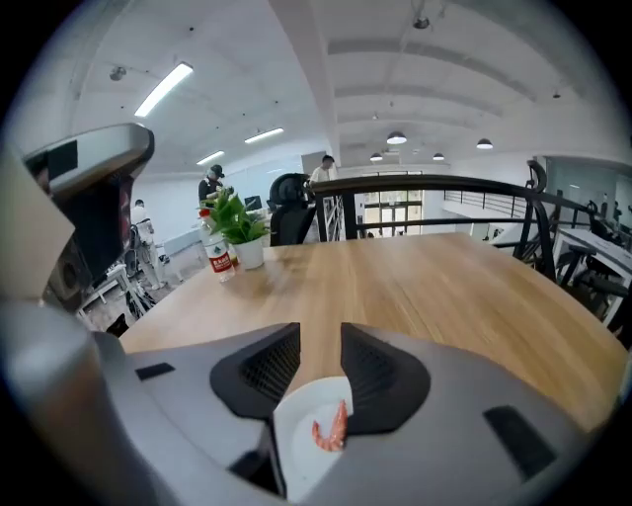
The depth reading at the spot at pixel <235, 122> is 127.3 inches.
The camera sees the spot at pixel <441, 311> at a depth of 8.9 inches.
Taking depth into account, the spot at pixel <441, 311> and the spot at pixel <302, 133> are 218.7 inches apart.
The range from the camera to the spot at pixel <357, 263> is 17.7 inches.
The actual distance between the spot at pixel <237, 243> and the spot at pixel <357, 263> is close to 15.4 inches.
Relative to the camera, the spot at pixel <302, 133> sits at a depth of 161.0 inches.
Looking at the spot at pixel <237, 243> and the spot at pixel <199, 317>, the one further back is the spot at pixel <237, 243>.
